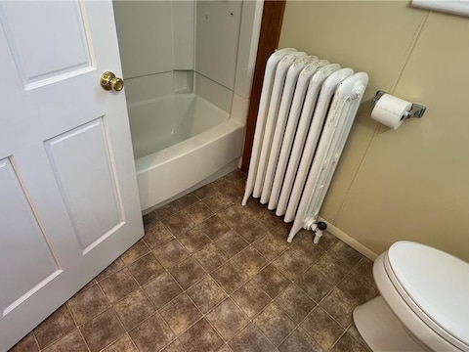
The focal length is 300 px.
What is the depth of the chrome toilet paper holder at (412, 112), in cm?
108.9
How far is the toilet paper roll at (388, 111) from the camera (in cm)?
107.4
